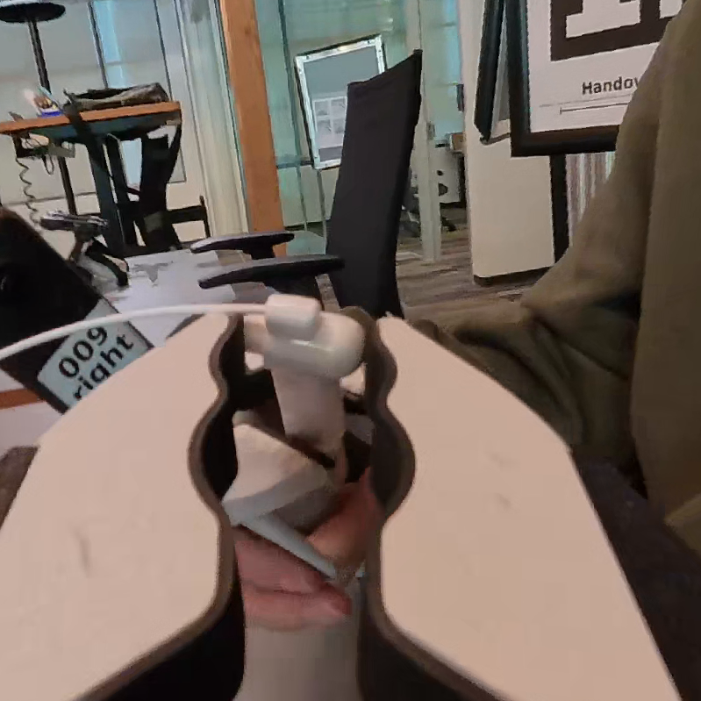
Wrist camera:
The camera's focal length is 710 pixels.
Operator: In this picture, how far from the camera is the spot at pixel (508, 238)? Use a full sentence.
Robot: The camera sees the spot at pixel (508, 238) at a depth of 444.2 centimeters.
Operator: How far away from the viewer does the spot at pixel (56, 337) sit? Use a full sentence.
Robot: The depth at the spot at pixel (56, 337) is 23.5 centimeters.
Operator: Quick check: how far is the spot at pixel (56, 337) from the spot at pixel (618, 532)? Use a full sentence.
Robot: The straight-line distance between the spot at pixel (56, 337) and the spot at pixel (618, 532) is 20.3 centimeters.
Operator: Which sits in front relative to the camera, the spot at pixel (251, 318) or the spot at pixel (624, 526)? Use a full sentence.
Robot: For the spot at pixel (251, 318) versus the spot at pixel (624, 526), closer to the camera is the spot at pixel (624, 526).
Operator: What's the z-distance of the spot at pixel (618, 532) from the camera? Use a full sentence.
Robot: The photo places the spot at pixel (618, 532) at a depth of 8.2 centimeters.
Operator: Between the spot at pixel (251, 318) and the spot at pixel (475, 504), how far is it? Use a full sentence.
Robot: distance from the spot at pixel (475, 504) to the spot at pixel (251, 318) is roughly 6.6 centimeters
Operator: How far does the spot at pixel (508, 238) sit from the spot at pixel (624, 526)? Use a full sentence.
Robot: The direct distance between the spot at pixel (624, 526) and the spot at pixel (508, 238) works out to 450.5 centimeters.
